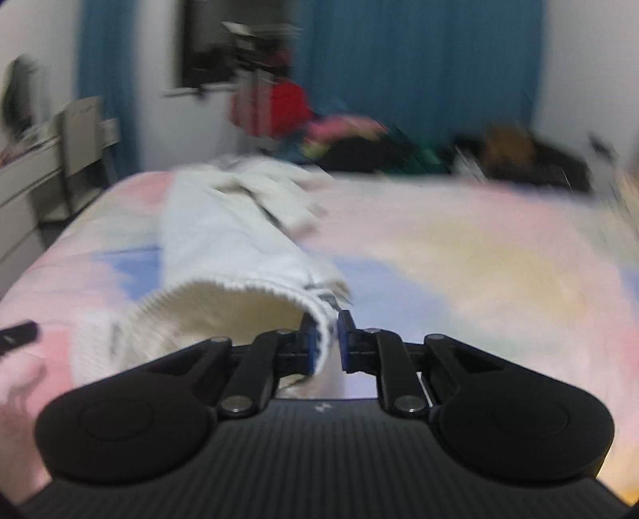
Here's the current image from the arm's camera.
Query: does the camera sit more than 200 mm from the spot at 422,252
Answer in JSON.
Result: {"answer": true}
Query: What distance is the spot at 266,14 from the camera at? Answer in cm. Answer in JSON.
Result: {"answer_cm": 147.1}
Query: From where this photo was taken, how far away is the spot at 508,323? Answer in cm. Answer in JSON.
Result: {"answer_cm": 34.3}
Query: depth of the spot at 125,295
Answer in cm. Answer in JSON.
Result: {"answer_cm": 34.0}
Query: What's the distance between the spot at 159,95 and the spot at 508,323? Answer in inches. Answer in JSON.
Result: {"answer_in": 87.2}
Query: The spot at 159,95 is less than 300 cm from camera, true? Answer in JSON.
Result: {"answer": true}
